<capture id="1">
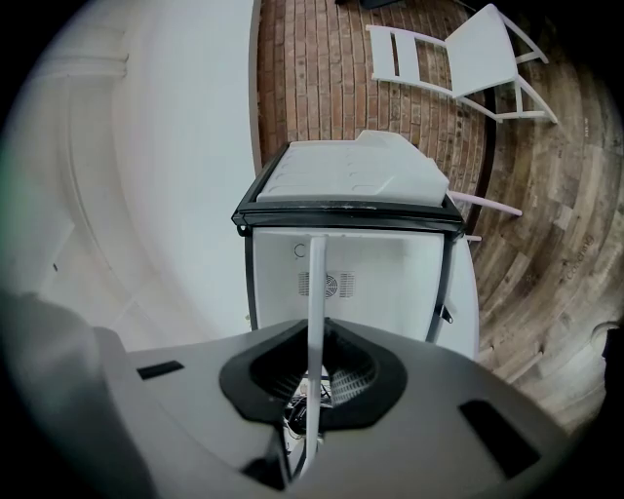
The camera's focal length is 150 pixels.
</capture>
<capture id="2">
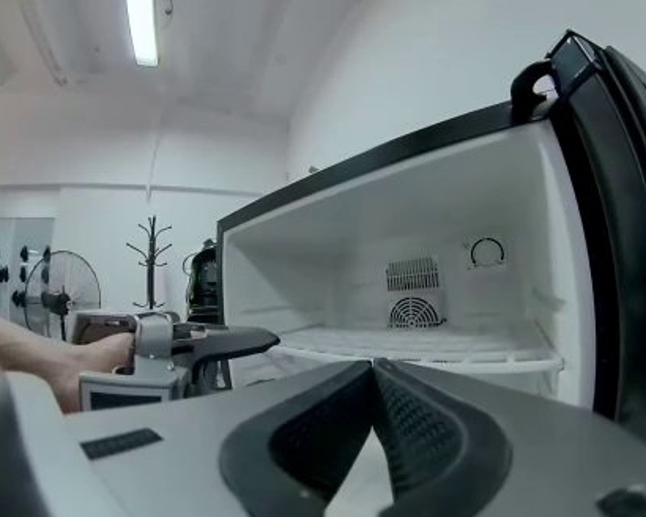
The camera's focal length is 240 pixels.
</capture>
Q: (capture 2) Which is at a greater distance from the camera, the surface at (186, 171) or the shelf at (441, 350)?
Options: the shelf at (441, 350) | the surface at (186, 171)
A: the surface at (186, 171)
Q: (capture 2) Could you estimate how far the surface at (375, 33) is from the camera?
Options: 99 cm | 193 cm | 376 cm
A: 99 cm
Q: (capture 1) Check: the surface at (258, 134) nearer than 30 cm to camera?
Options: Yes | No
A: No
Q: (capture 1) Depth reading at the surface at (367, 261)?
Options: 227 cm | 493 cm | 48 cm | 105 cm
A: 48 cm
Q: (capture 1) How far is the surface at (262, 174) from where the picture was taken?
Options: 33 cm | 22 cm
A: 33 cm
